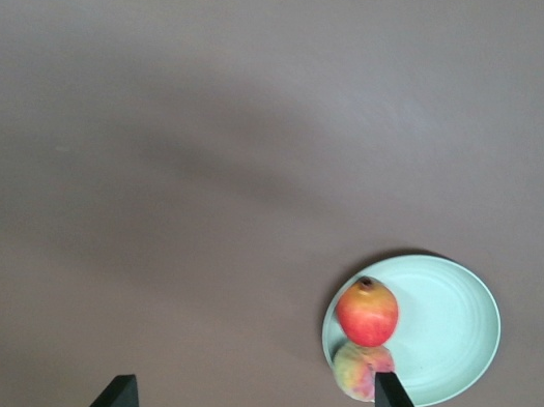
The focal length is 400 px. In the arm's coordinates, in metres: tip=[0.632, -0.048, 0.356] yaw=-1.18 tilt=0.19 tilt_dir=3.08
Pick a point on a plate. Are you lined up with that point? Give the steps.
Plate: pixel (442, 344)
Where the gripper would land: (295, 203)
Gap right in the image ~ 0.197 m
Gap up in the image ~ -0.191 m
Image right, in the arm's axes = (cos(yaw), sin(yaw)) = (cos(-1.18), sin(-1.18)) = (0.381, -0.925)
Image up, in the arm's axes = (-sin(yaw), cos(yaw)) = (0.925, 0.381)
Move = gap right * image right + gap up * image up = 0.197 * (0.381, -0.925) + (-0.191) * (0.925, 0.381) = (-0.102, -0.255) m
Target = tip + move = (0.632, -0.048) + (-0.102, -0.255) = (0.530, -0.303) m
Length of the move = sqrt((-0.102)**2 + (-0.255)**2) = 0.275 m
Lined up (within 0.02 m)? 0.275 >= 0.02, so no
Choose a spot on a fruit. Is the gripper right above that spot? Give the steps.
Fruit: pixel (367, 308)
Where the gripper would land: (295, 203)
Gap right in the image ~ 0.087 m
Gap up in the image ~ -0.110 m
Image right, in the arm's axes = (cos(yaw), sin(yaw)) = (cos(-1.18), sin(-1.18)) = (0.381, -0.925)
Image up, in the arm's axes = (-sin(yaw), cos(yaw)) = (0.925, 0.381)
Move = gap right * image right + gap up * image up = 0.087 * (0.381, -0.925) + (-0.110) * (0.925, 0.381) = (-0.069, -0.122) m
Target = tip + move = (0.632, -0.048) + (-0.069, -0.122) = (0.563, -0.170) m
Length of the move = sqrt((-0.069)**2 + (-0.122)**2) = 0.140 m
Lined up (within 0.02 m)? 0.140 >= 0.02, so no
